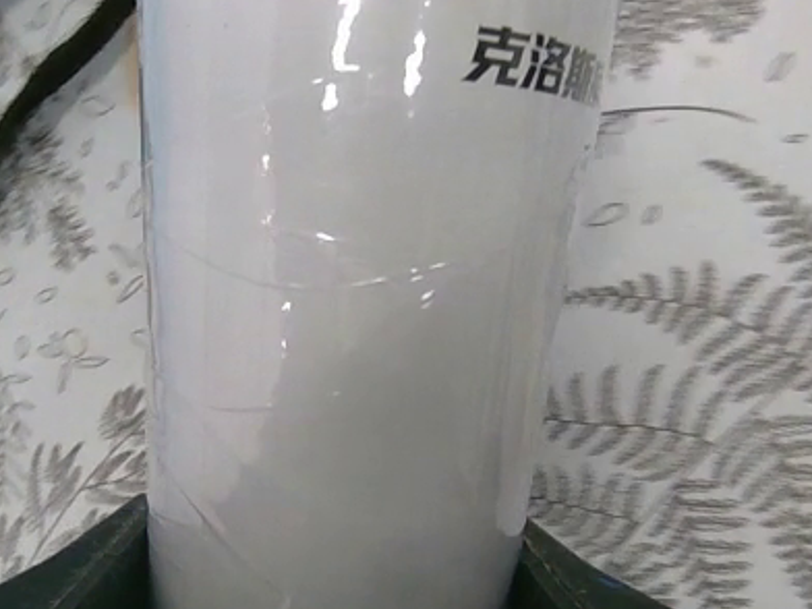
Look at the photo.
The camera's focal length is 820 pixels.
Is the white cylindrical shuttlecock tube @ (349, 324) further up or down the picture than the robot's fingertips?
up

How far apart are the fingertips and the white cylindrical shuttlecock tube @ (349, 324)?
approximately 6.8 cm

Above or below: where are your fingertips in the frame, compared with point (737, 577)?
above

